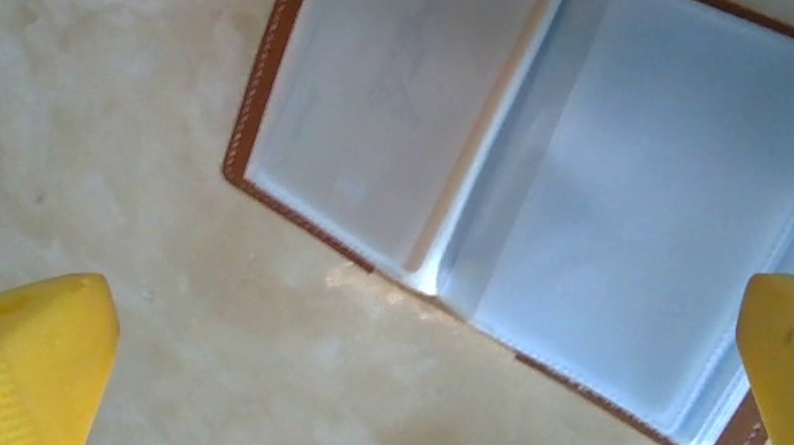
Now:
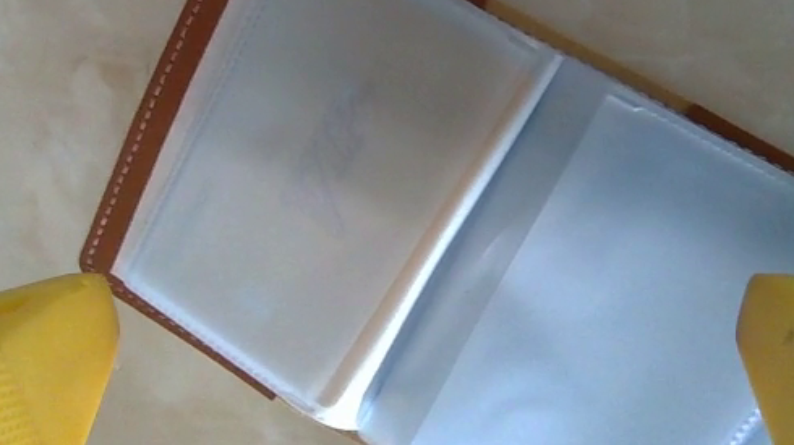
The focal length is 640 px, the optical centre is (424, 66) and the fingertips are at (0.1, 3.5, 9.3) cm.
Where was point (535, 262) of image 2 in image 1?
[572, 135]
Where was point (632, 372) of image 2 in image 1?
[664, 226]
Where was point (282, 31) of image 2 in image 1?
out of view
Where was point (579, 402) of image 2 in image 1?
[620, 254]
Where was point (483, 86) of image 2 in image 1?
out of view
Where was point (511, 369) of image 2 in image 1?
[560, 231]
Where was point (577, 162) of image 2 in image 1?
[599, 44]
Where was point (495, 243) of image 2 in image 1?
[538, 121]
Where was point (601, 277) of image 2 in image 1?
[631, 144]
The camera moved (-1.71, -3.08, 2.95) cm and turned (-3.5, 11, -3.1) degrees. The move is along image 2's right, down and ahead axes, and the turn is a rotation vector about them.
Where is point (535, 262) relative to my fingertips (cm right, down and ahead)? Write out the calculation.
In image 1: (572, 135)
Lens distortion: small
With the camera's turn undone = (572, 135) rotated by (3.5, -11, 3.1) degrees = (443, 99)
Disparity in y = 99 − 262 = -163 px
Pixels from centre = 99 − 66 = 33 px
Depth = (focal length × move down − pixels from centre × move ahead) / disparity = (640 × (-3.08) − 33 × 2.95) / (-163) = (-1971.2 − 97.35) / (-163) = -2068.55 / (-163) = 12.7 cm
Right of the camera = (x − centre x) × depth / focal length = (535 − 424) × 12.7 / 640 = 2.2 cm
Down from the camera = (y − centre y) × depth / focal length = (262 − 66) × 12.7 / 640 = 3.9 cm
Offset = (right, down, depth) − fingertips = (2.2, 3.9, 12.7) − (0.1, 3.5, 9.3) = (2.1, 0.4, 3.4) cm
Between the fingers? no
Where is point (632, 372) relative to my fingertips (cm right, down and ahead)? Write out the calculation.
In image 1: (664, 226)
Lens distortion: small
With the camera's turn undone = (664, 226) rotated by (3.5, -11, 3.1) degrees = (522, 187)
Disparity in y = 187 − 372 = -185 px
Pixels from centre = 187 − 66 = 121 px
Depth = (focal length × move down − pixels from centre × move ahead) / disparity = (640 × (-3.08) − 121 × 2.95) / (-185) = (-1971.2 − 356.95) / (-185) = -2328.15 / (-185) = 12.6 cm
Right of the camera = (x − centre x) × depth / focal length = (632 − 424) × 12.6 / 640 = 4.1 cm
Down from the camera = (y − centre y) × depth / focal length = (372 − 66) × 12.6 / 640 = 6.0 cm
Offset = (right, down, depth) − fingertips = (4.1, 6.0, 12.6) − (0.1, 3.5, 9.3) = (4.0, 2.5, 3.3) cm
Between the fingers? no
